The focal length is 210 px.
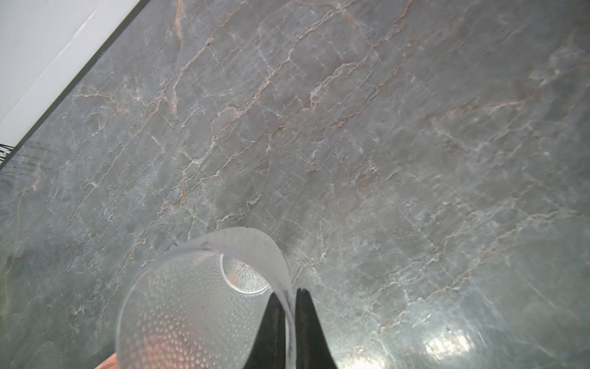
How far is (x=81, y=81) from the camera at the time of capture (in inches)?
9.65

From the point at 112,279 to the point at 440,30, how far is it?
0.36m

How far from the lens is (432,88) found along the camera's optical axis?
0.14m

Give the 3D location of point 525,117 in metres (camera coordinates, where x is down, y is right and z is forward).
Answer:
(-0.037, 0.140, 0.122)

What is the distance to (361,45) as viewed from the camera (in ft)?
0.49

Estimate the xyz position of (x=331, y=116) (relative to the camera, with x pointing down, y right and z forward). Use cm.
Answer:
(-4.7, 3.2, 15.6)

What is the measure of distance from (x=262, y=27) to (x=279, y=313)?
0.640 ft

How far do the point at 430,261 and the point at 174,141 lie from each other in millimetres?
231

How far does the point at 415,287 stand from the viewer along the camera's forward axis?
0.454 feet

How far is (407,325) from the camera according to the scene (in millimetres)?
140

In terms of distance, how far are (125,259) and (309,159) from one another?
22.0 cm

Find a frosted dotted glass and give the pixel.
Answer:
[191, 303]

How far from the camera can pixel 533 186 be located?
12.1 centimetres

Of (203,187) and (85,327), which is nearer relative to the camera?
(203,187)

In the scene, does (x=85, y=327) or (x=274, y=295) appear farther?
(x=85, y=327)

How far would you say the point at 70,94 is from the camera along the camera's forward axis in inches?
9.89

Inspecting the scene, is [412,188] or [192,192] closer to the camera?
[412,188]

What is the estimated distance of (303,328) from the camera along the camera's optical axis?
2.73 inches
